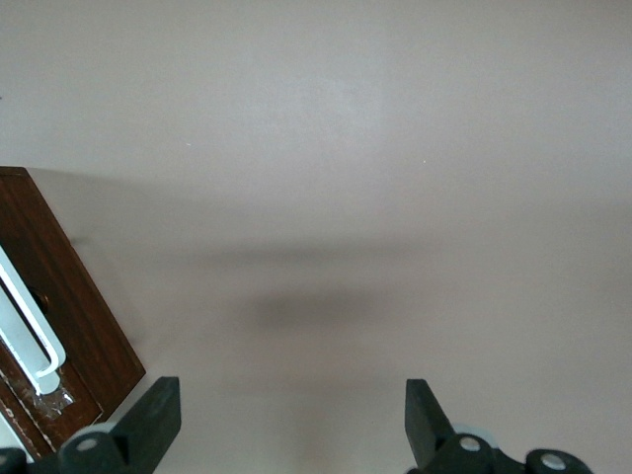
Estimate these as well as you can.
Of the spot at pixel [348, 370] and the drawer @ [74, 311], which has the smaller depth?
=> Closer: the drawer @ [74, 311]
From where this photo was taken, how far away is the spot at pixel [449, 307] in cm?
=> 59.9 cm from the camera.
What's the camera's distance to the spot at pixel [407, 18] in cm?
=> Close to 50.3 cm.
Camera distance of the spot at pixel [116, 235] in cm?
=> About 57.1 cm from the camera.
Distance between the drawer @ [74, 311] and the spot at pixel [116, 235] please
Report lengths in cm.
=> approx 12.0 cm
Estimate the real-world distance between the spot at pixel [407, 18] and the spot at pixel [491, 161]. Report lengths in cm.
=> Just about 22.6 cm.
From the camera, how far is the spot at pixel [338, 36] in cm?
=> Roughly 50.8 cm.
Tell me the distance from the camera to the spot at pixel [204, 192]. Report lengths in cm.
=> 55.5 cm.
